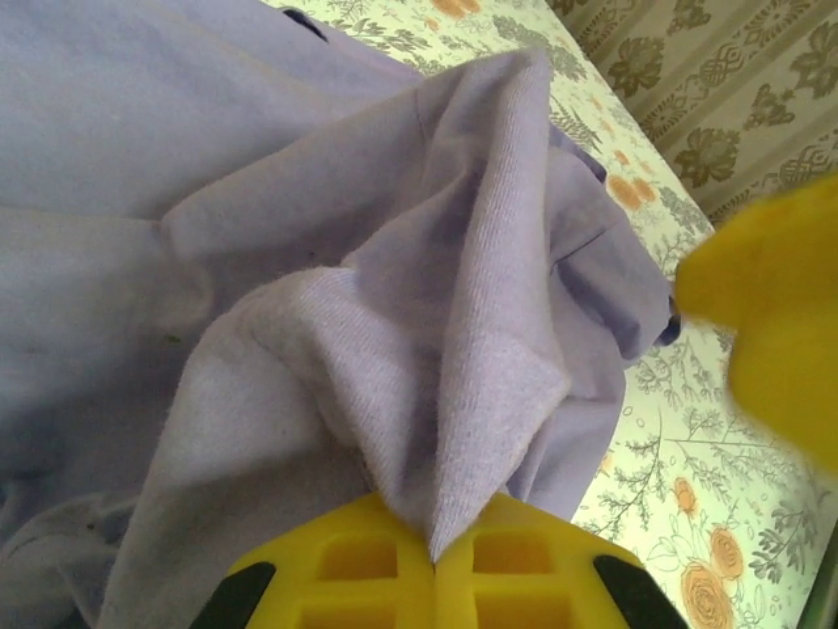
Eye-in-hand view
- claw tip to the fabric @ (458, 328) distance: 0.039 meters.
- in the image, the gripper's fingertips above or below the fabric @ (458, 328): Below.
